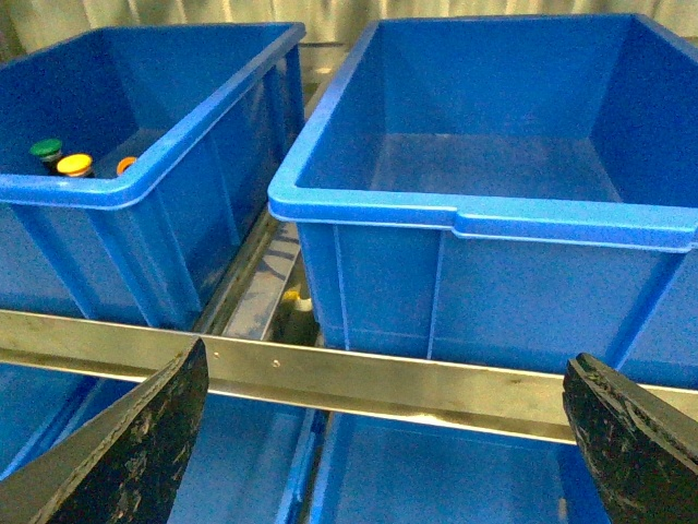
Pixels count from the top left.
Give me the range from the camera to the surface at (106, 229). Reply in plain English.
The surface at (106, 229) appears at a camera distance of 323 millimetres.

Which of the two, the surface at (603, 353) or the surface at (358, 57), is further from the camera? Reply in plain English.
Ranking the surface at (603, 353) and the surface at (358, 57) by depth, the farther comes out as the surface at (358, 57).

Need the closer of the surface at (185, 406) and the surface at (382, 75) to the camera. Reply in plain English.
Weighing the surface at (185, 406) against the surface at (382, 75) for camera distance, the nearer is the surface at (185, 406).

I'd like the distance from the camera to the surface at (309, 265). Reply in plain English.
Along the camera's viewing axis, the surface at (309, 265) is 309 millimetres out.

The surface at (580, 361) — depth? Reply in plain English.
In this image, the depth of the surface at (580, 361) is roughly 94 millimetres.

